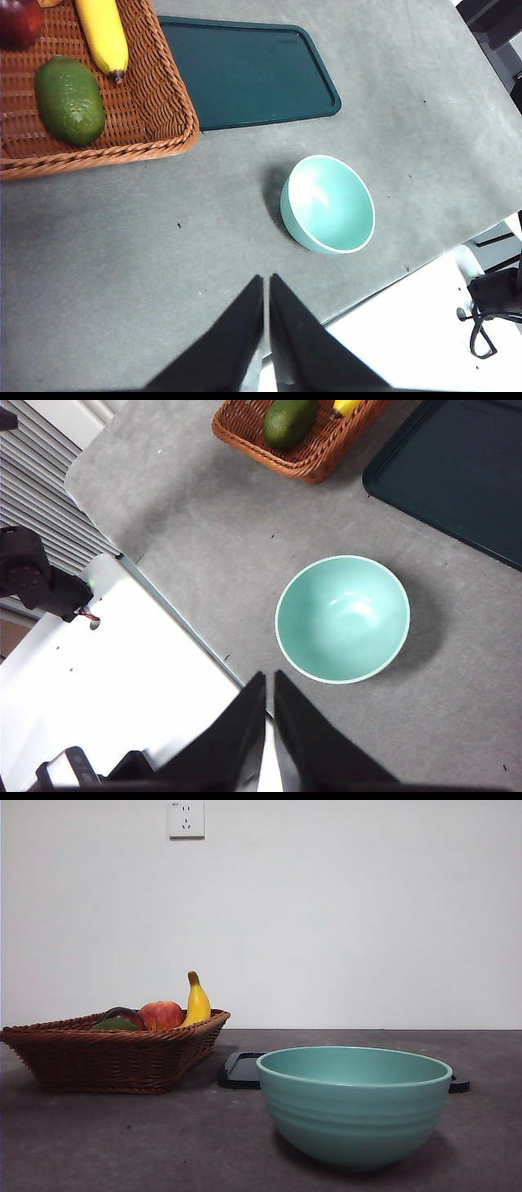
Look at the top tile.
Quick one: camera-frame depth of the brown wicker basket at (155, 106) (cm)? 38.5 centimetres
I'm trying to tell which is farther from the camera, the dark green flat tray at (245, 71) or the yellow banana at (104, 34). The dark green flat tray
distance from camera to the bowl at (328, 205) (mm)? 483 millimetres
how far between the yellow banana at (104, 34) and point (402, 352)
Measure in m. 0.487 metres
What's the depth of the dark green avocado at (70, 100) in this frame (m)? 0.317 metres
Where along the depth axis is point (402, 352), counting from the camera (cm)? 45.5 centimetres
